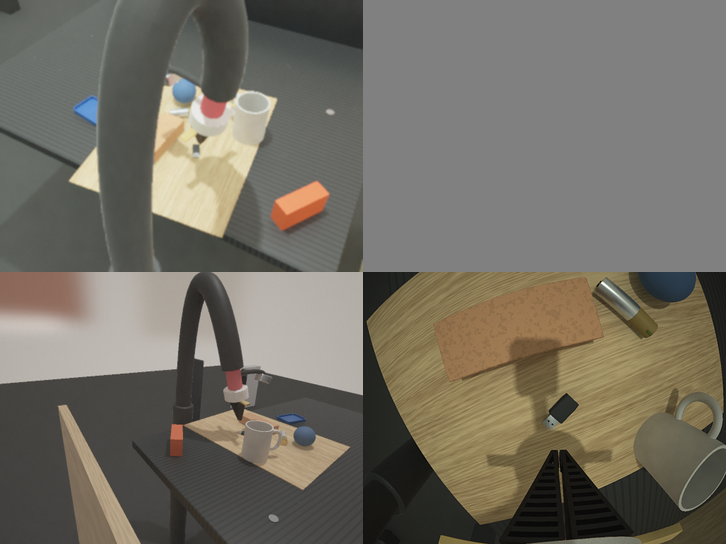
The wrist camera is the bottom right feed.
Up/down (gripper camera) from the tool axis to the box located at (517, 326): Up.
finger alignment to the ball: Right: 10 cm / up: 14 cm.
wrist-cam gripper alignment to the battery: Right: 6 cm / up: 11 cm.
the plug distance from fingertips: 5 cm.
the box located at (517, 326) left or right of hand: Left.
